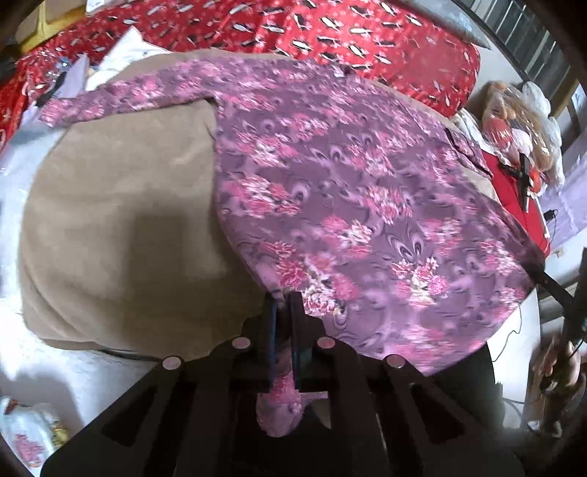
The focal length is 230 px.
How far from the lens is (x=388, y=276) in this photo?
8.54 inches

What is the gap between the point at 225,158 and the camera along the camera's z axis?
23.5 cm

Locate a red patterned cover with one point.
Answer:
(330,33)

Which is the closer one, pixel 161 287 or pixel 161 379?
pixel 161 379

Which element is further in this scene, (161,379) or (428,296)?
(428,296)

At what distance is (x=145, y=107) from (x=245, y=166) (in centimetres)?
20.0

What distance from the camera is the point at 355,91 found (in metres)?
0.386

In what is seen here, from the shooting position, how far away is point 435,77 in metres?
0.443

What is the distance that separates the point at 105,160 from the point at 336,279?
304 mm

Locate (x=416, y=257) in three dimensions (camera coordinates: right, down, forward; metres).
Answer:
(0.155, 0.019, 0.230)

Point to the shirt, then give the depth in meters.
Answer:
(349, 205), 0.240 meters

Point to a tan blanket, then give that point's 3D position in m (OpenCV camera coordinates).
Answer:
[117, 219], at (-0.170, -0.022, 0.186)

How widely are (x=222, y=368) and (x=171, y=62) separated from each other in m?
0.515

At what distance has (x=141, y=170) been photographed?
210 mm

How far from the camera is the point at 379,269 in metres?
0.218

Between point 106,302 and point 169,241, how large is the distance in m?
0.091

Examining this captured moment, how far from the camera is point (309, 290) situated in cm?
19.5

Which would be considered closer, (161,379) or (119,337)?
(161,379)

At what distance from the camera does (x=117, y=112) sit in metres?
0.234

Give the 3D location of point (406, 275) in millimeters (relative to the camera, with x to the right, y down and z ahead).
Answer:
(135, 38, 221)
